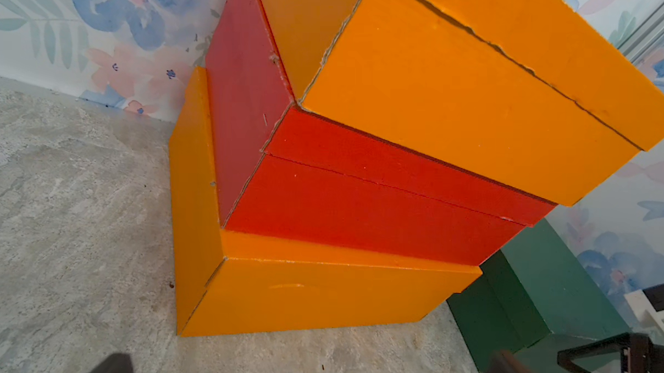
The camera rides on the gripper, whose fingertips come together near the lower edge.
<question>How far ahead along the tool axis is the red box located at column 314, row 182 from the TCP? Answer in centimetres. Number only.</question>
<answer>16.9</answer>
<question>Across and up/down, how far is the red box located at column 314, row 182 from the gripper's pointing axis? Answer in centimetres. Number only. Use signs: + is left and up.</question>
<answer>-0.1, -4.7</answer>
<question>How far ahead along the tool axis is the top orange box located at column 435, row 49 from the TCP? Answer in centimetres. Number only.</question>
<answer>14.9</answer>
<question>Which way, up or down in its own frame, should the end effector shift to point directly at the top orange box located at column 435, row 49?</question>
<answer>up</answer>
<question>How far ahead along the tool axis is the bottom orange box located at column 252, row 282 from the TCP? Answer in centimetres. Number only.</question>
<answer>16.2</answer>
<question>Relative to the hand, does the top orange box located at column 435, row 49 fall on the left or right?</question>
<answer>right</answer>
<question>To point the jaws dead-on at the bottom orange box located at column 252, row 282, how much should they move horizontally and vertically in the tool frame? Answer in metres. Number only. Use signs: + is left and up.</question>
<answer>+0.049, -0.131</answer>
